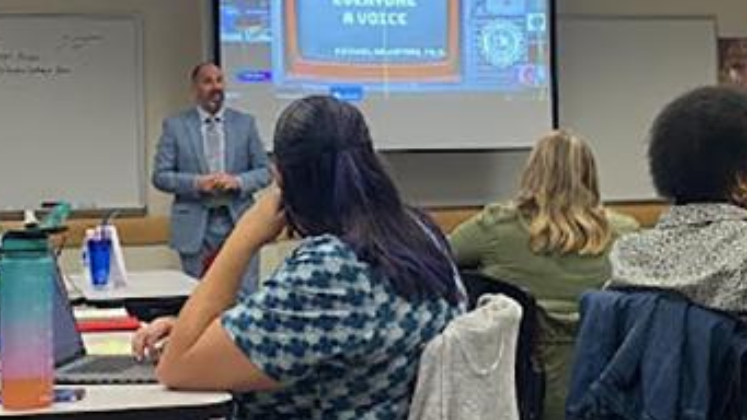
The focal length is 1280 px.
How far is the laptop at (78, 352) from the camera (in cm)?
223.0
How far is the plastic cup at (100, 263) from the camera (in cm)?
385.4
